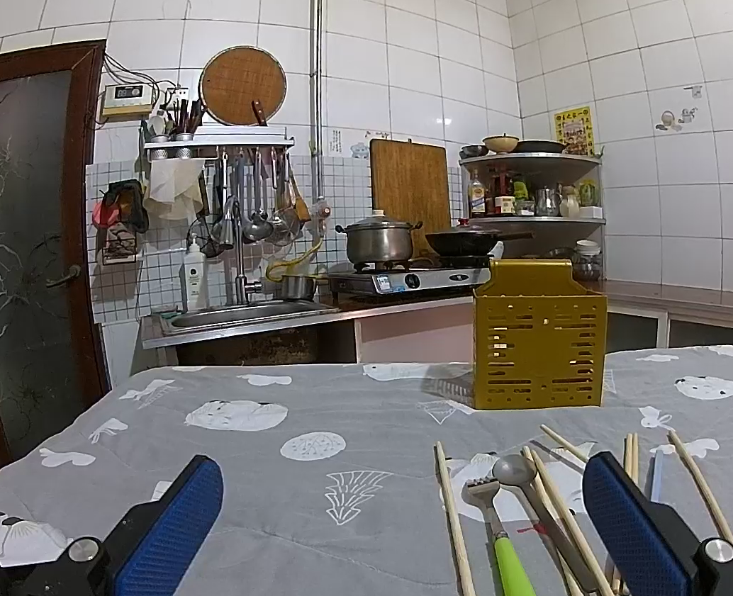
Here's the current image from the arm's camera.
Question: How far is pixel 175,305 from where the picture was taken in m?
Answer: 1.6

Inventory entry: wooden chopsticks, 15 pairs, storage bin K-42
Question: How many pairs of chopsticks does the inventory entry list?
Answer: The entry lists 15 pairs of chopsticks.

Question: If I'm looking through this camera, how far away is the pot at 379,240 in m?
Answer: 1.5

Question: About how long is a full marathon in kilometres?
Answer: About 42.2 kilometres

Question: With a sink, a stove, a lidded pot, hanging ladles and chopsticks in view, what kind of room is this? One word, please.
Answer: Kitchen

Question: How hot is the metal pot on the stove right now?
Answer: I can't tell the pot's temperature from a photo.

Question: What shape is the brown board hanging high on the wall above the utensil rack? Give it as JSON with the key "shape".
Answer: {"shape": "round"}

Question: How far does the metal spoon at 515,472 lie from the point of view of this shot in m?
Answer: 0.3

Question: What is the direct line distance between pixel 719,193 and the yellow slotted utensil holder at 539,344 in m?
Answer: 1.8

